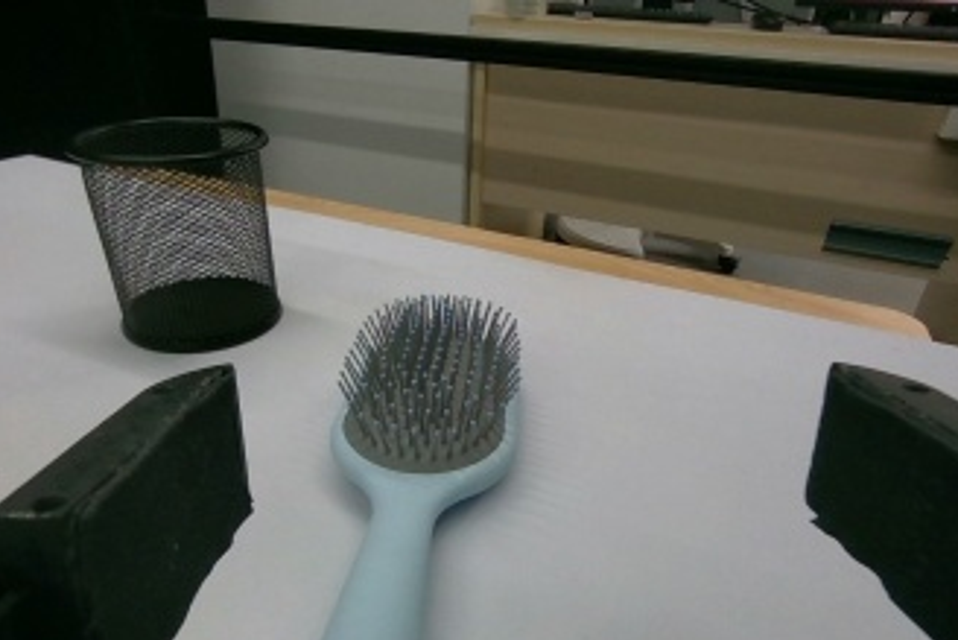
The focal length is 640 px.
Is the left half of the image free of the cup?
no
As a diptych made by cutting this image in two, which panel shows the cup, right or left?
left
